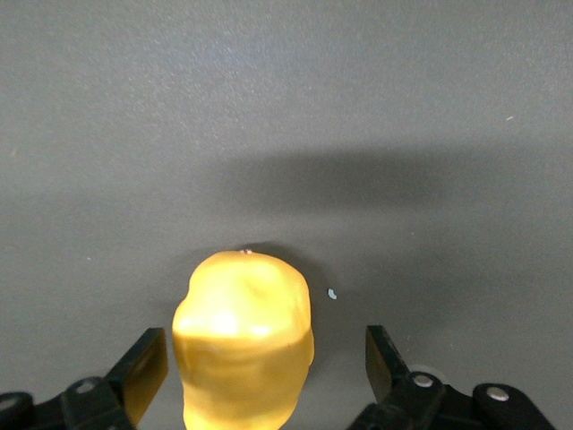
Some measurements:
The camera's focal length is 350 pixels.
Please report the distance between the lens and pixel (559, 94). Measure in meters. approx. 0.156 meters
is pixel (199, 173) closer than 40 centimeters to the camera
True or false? true
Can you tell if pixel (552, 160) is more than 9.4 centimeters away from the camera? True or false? true
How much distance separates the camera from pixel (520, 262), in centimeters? approx. 17.6 centimeters
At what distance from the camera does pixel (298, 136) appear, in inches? approx. 6.4 inches
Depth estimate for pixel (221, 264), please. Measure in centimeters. approx. 14.5 centimeters
